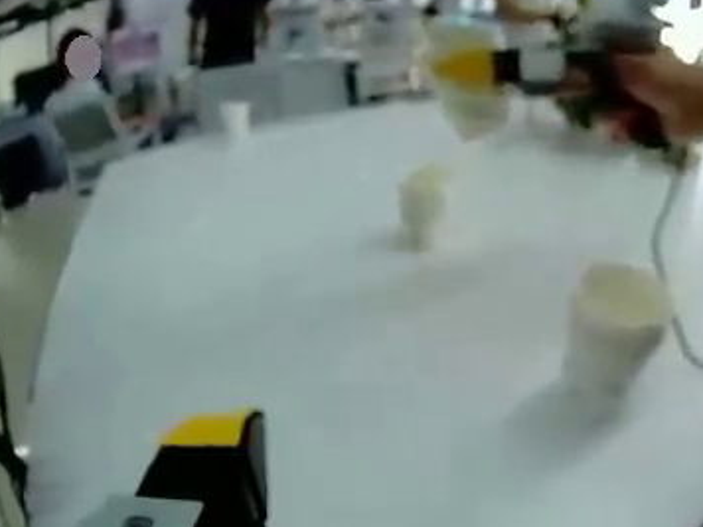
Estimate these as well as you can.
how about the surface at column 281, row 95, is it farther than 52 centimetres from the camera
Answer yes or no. Yes.
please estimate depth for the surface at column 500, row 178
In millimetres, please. 716 millimetres.
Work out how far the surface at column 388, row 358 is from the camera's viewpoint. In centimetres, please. 37.2 centimetres.
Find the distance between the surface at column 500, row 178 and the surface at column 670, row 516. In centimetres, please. 63.2 centimetres.
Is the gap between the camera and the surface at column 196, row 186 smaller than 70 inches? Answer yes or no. Yes.
